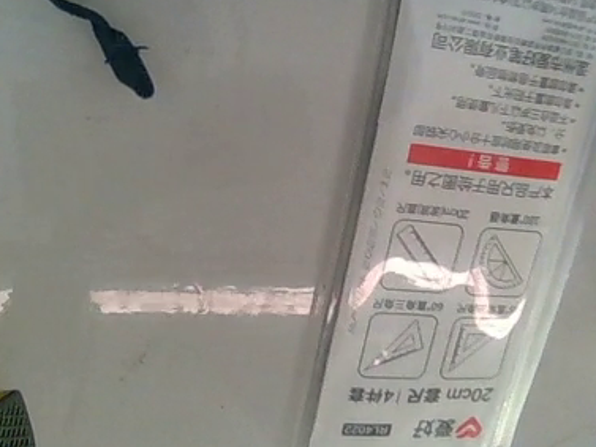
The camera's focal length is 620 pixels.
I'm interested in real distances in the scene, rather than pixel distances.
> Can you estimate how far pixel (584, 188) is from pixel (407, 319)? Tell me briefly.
Approximately 77 millimeters.
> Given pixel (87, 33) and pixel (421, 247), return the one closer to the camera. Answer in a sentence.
It's pixel (87, 33).
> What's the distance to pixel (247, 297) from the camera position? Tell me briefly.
About 198 millimeters.
